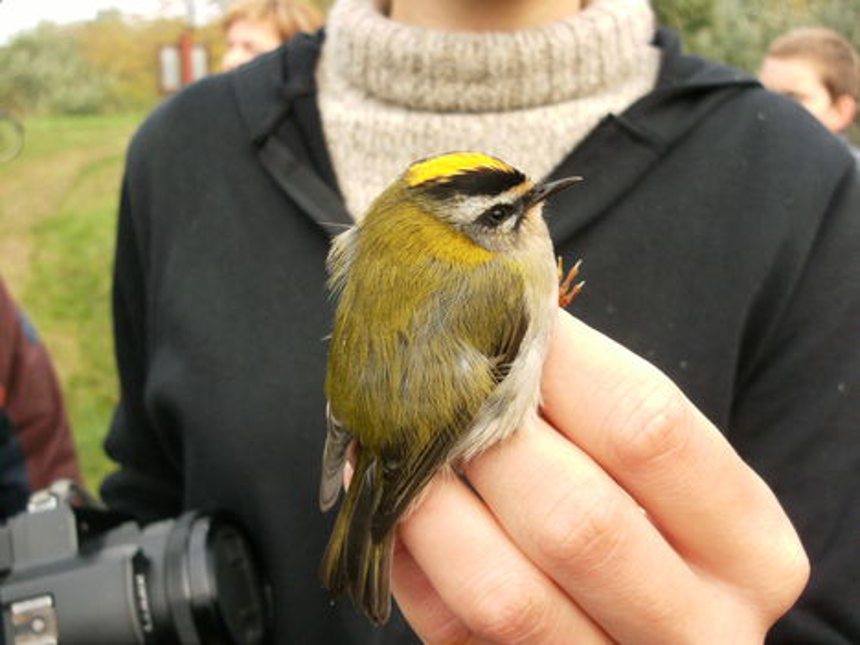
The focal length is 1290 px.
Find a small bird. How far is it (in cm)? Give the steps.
Position in the image: (430, 344)
Opposite edges: (350, 594), (493, 160)
Size in the image = √((493 - 350)² + (594 - 160)²) = 457 px
Actual size ≈ 8.8 cm
Distance from the camera = focal length · actual size / size in the image = 1290 · 8.8 / 457 = 24.8 cm
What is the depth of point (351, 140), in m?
0.310
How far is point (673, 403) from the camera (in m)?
0.221
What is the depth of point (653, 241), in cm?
28.7
